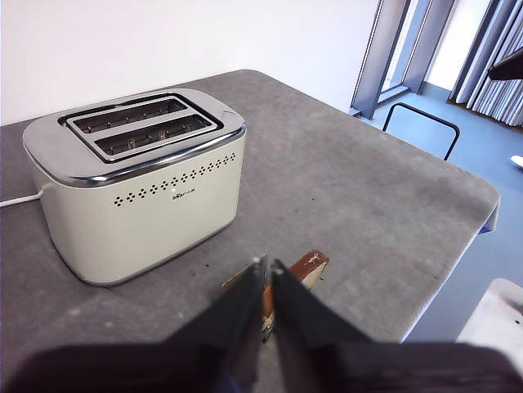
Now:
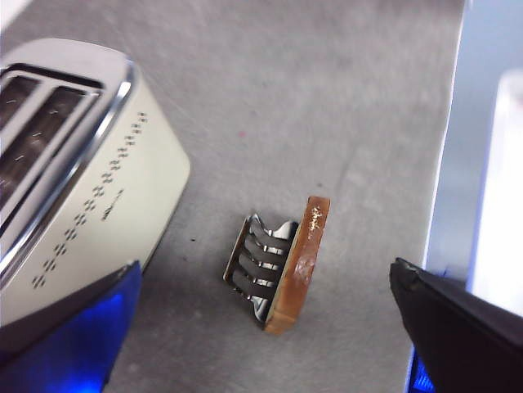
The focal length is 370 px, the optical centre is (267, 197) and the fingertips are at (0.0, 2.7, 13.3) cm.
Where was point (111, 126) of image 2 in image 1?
[214, 146]
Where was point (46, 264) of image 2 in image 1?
[129, 194]
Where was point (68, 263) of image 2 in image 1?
[140, 206]
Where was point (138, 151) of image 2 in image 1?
[217, 174]
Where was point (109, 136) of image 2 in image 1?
[210, 151]
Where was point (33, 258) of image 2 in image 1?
[127, 184]
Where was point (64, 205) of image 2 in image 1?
[160, 170]
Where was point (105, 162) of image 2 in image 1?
[198, 164]
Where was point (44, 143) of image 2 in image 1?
[165, 137]
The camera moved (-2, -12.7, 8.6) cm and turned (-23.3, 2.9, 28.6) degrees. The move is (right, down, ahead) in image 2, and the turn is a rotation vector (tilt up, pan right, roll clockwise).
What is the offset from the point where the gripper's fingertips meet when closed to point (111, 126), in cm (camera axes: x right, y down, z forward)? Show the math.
Same point in image 1: (214, 146)
Lens distortion: small
Corrected for the turn = (214, 146) rotated by (23.3, -2.9, -28.6) degrees = (125, 24)
Disparity in y = 24 − 126 = -102 px
Pixels from centre = 24 − 197 = -173 px
Depth = (focal length × move down − pixels from centre × move ahead) ÷ disparity = (370 × (-12.7) − (-173) × 8.6) ÷ (-102) = (-4699 − (-1487.8)) ÷ (-102) = -3211.2 ÷ (-102) = 31.5 cm
Right of the camera = (x − centre x) × depth ÷ focal length = (111 − 267) × 31.5 ÷ 370 = -13.3 cm
Down from the camera = (y − centre y) × depth ÷ focal length = (126 − 197) × 31.5 ÷ 370 = -6.0 cm
Offset = (right, down, depth) − fingertips = (-13.3, -6.0, 31.5) − (0.0, 2.7, 13.3) = (-13.3, -8.7, 18.2) cm
If I closed now, would that point be between the fingertips? no
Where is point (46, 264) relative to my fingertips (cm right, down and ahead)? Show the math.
Same point in image 1: (129, 194)
Lens distortion: small
Corrected for the turn = (129, 194) rotated by (23.3, -2.9, -28.6) degrees = (78, 119)
Disparity in y = 119 − 264 = -145 px
Pixels from centre = 119 − 197 = -78 px
Depth = (focal length × move down − pixels from centre × move ahead) ÷ disparity = (370 × (-12.7) − (-78) × 8.6) ÷ (-145) = (-4699 − (-670.8)) ÷ (-145) = -4028.2 ÷ (-145) = 27.8 cm
Right of the camera = (x − centre x) × depth ÷ focal length = (46 − 267) × 27.8 ÷ 370 = -16.6 cm
Down from the camera = (y − centre y) × depth ÷ focal length = (264 − 197) × 27.8 ÷ 370 = 5.0 cm
Offset = (right, down, depth) − fingertips = (-16.6, 5.0, 27.8) − (0.0, 2.7, 13.3) = (-16.6, 2.3, 14.5) cm
If I closed now, would that point be between the fingertips? no
